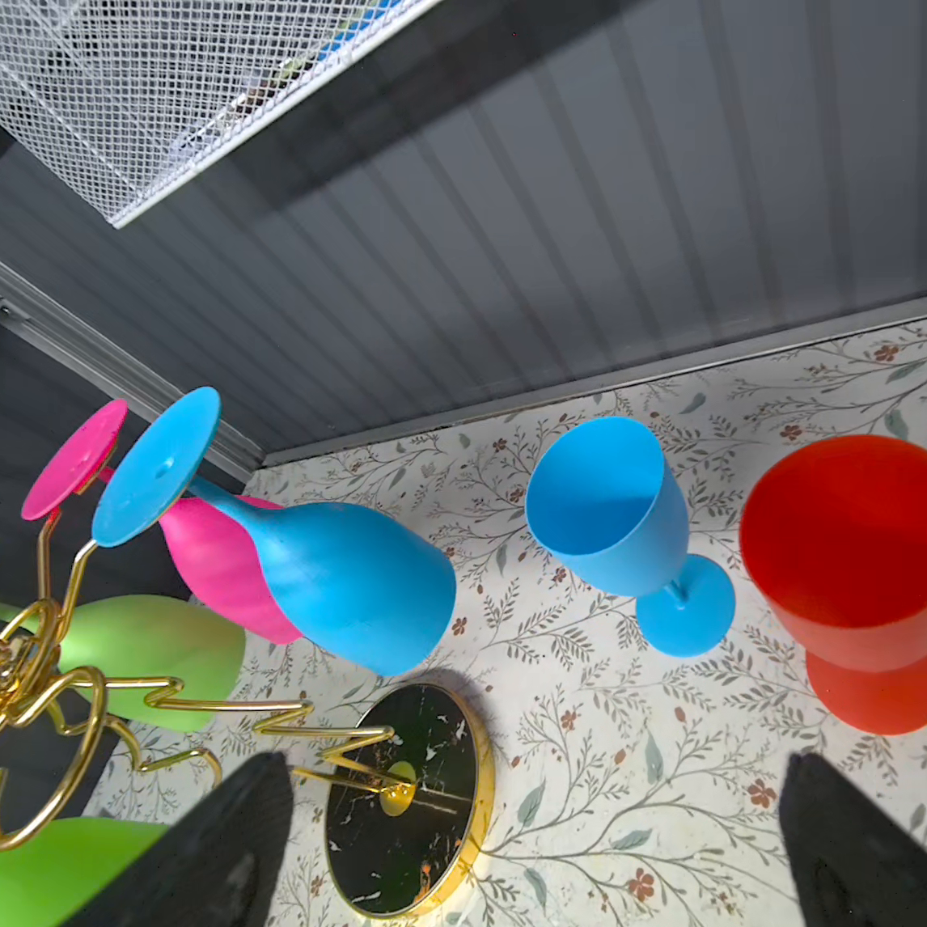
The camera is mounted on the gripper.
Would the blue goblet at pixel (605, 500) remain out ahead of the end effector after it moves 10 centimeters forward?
Yes.
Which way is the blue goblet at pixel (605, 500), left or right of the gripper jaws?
Right.
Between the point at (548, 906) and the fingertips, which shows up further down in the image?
The point at (548, 906).
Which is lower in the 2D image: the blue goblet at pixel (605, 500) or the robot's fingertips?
The robot's fingertips.
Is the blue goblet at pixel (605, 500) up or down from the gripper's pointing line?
Down.
